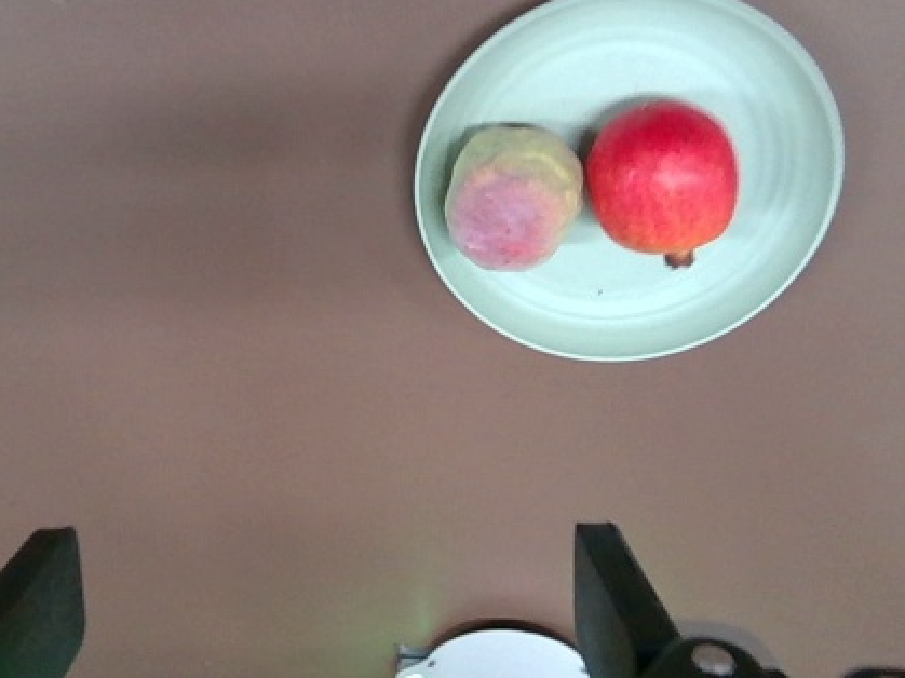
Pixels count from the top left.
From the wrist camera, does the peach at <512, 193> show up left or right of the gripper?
right

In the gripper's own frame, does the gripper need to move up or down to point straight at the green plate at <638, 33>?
up

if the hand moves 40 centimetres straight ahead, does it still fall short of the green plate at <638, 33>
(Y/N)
N

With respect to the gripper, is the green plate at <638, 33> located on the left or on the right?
right

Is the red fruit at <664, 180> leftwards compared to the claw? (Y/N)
N

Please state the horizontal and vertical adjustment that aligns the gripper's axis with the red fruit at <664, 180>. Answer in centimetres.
right: 15.2, up: 5.7

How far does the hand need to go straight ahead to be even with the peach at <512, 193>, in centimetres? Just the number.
27.2

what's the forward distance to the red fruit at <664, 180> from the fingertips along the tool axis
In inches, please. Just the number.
10.1

